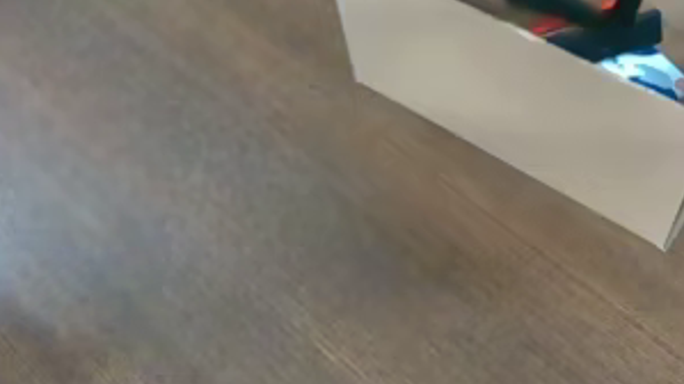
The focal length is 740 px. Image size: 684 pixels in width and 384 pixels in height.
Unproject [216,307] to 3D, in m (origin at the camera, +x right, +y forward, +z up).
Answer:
(-0.058, 0.360, -0.055)

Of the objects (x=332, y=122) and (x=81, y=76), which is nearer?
(x=332, y=122)

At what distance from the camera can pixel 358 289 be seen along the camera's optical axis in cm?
35.3

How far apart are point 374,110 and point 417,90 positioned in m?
0.04

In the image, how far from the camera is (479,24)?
29.8 cm

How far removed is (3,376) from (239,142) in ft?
0.52

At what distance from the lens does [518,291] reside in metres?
0.34

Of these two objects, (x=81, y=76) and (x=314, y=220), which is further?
(x=81, y=76)

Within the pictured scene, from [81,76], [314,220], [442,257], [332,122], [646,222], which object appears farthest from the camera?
[81,76]

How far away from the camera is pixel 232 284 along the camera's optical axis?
0.37 meters

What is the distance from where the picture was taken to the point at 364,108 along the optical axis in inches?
16.14

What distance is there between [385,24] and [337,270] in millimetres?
120

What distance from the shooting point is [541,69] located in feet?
0.95

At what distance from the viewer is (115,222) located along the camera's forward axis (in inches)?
15.58

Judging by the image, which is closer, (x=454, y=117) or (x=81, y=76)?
(x=454, y=117)

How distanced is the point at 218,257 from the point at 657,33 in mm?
235

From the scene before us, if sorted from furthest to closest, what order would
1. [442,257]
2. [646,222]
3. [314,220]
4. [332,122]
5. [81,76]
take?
1. [81,76]
2. [332,122]
3. [314,220]
4. [442,257]
5. [646,222]

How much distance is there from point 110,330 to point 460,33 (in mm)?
212

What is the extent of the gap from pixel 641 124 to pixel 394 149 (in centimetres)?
14.7

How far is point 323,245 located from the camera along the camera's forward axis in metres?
0.37

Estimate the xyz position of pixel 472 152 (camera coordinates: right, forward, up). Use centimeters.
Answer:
(6.9, 38.3, 2.1)

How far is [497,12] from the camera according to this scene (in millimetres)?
431

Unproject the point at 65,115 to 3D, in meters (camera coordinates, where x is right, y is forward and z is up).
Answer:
(-0.152, 0.441, 0.042)
